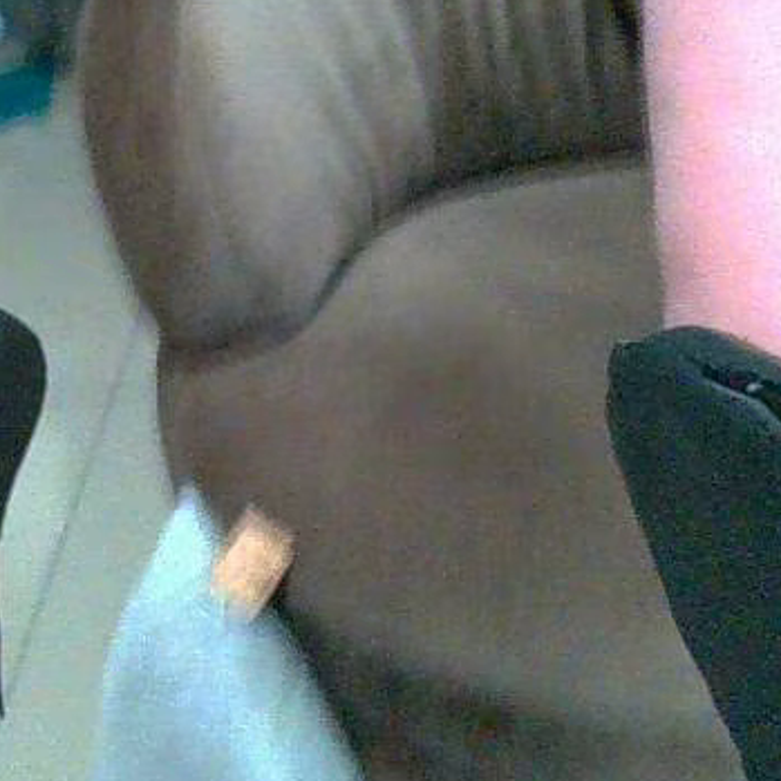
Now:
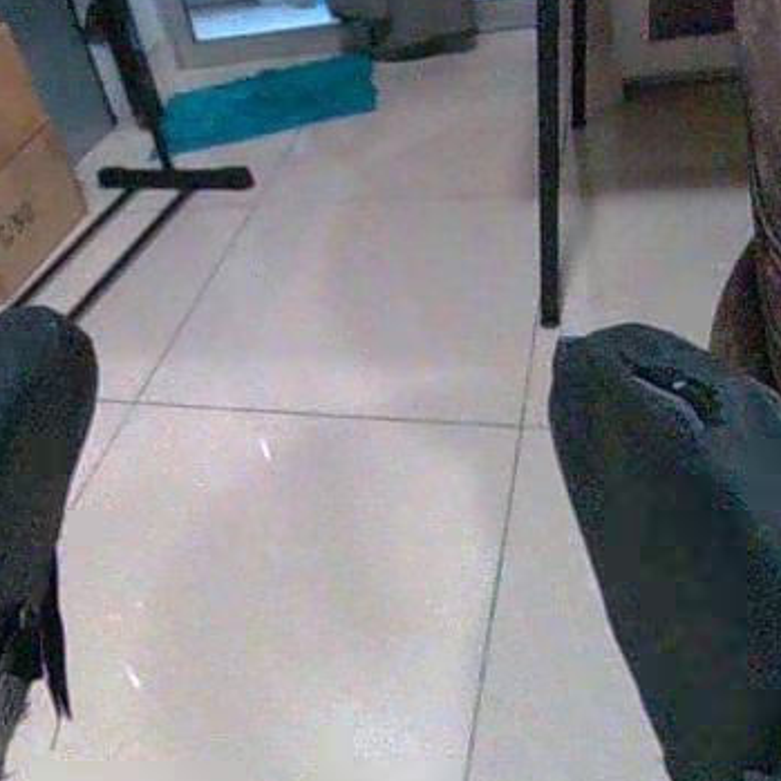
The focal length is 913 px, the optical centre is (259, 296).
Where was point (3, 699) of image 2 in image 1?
on the gripper
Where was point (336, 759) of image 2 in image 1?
out of view
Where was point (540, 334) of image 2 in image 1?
hidden
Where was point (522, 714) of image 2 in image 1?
[67, 649]
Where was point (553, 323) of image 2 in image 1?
hidden
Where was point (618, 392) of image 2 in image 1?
on the gripper
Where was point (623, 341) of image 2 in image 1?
on the gripper
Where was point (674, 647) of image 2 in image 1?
on the gripper
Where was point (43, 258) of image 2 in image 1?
out of view
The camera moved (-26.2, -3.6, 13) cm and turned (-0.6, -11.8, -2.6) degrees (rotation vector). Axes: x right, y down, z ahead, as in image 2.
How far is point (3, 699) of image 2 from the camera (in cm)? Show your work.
Match in image 1: it moves with the camera, so can't triangulate
Depth by eye ≈ 7.1 cm
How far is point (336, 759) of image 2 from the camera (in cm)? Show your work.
Match in image 1: out of view, so can't triangulate
Depth by eye ≈ 85.1 cm
